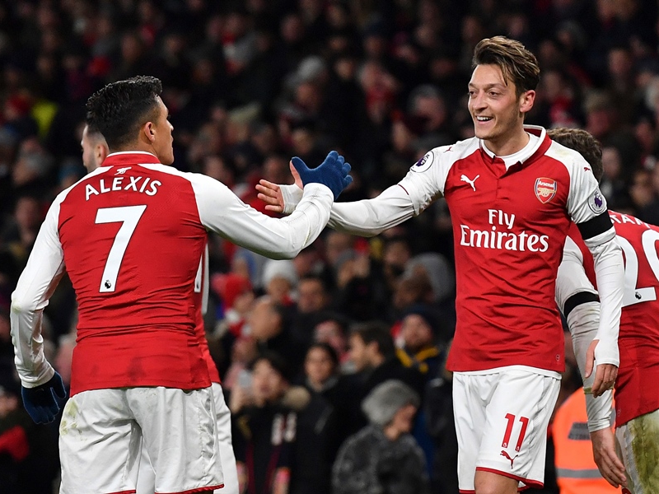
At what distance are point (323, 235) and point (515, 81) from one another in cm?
1385

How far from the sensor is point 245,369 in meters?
18.7

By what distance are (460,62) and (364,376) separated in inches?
397

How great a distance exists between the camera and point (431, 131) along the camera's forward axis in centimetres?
2530

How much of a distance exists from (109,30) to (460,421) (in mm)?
23517

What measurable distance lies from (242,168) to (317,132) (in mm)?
958

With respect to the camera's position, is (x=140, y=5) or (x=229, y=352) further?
(x=140, y=5)

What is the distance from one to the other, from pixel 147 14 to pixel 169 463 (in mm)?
24994

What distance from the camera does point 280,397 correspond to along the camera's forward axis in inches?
684

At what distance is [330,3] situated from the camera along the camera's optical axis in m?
30.2

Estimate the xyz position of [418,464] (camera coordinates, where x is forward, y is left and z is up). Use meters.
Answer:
(15.94, -0.61, -1.49)

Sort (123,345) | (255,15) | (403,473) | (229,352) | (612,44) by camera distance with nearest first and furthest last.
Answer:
(123,345), (403,473), (229,352), (612,44), (255,15)

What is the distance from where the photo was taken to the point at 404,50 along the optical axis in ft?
91.3

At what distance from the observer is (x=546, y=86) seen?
23.9 m

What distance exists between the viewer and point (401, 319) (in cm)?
1997

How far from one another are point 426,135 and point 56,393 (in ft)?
49.1

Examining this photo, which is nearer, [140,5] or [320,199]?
[320,199]

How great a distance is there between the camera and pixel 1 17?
35243mm

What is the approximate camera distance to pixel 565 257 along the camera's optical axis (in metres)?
11.2

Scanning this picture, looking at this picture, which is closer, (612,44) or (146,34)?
(612,44)

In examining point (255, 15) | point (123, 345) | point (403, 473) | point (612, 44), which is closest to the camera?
point (123, 345)

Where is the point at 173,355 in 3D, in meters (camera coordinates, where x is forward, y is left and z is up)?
(9.16, 0.62, -0.43)

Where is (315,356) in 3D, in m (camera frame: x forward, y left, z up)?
(17.70, 0.11, -0.84)
